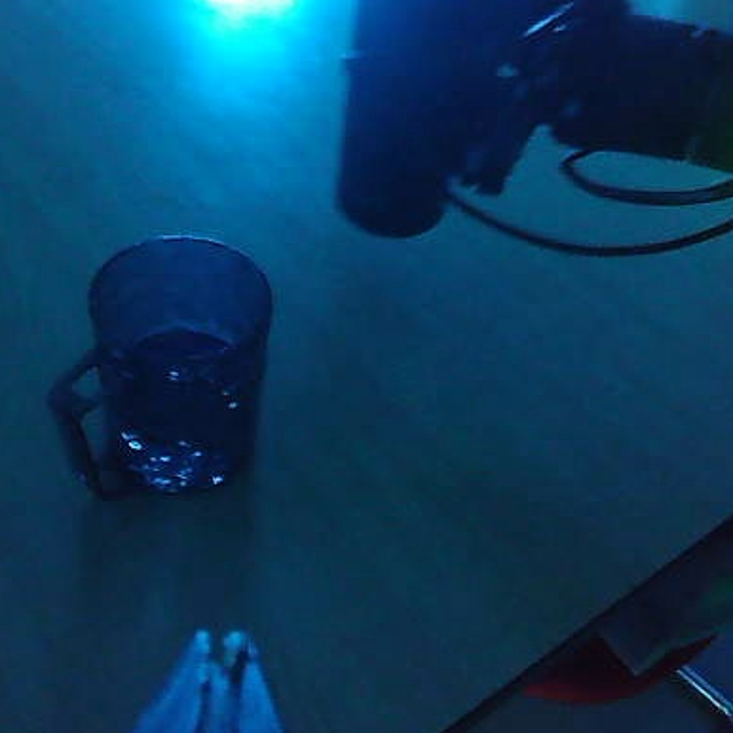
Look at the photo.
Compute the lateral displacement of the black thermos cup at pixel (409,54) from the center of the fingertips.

5.2cm right

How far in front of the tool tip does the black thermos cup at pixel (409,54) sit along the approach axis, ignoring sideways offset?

approximately 31.0cm

